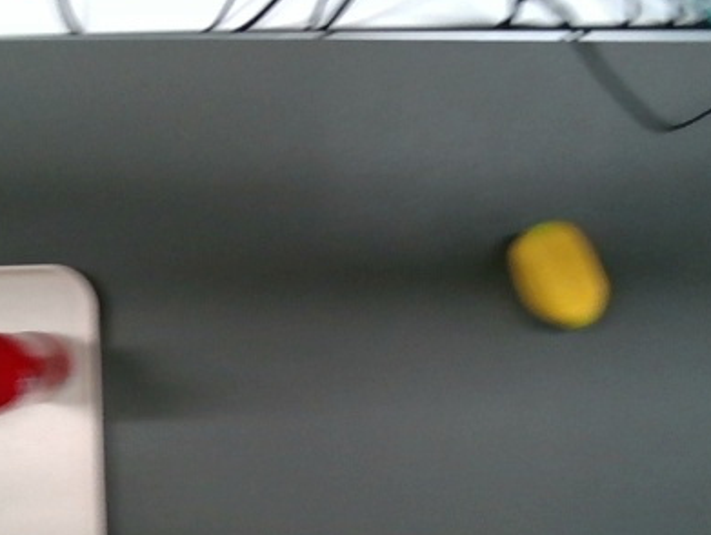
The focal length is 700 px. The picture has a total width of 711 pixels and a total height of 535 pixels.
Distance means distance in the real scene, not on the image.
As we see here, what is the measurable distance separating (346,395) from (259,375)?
69mm

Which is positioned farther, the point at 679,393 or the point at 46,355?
the point at 679,393

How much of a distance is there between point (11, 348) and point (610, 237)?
0.45 meters

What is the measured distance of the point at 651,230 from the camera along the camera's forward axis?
0.59 m

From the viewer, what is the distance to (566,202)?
0.58 meters

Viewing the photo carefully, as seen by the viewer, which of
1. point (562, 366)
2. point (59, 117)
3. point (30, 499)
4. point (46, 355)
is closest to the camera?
point (46, 355)

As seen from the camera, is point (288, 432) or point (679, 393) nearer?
point (288, 432)

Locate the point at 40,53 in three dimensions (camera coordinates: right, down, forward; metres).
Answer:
(-0.242, -0.164, 0.527)

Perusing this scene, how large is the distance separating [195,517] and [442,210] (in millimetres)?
306

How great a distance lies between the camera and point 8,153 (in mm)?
516

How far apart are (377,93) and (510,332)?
0.703 feet

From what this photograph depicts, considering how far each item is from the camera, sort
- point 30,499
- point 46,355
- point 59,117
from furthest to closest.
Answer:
point 59,117 → point 30,499 → point 46,355

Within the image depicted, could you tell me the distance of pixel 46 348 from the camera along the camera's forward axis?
0.46 metres

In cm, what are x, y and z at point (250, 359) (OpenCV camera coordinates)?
(-8.2, 7.1, 53.1)

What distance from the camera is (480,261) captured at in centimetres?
56.7

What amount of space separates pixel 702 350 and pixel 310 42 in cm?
39.8

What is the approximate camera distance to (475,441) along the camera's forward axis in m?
0.55

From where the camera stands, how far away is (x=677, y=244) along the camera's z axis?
1.950ft

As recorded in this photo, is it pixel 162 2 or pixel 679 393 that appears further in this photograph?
pixel 679 393

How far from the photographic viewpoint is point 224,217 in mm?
538

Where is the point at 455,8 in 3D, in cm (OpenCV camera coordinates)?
(7.7, -20.4, 58.3)

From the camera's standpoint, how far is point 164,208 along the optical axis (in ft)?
1.74

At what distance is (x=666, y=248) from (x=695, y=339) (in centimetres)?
7.7
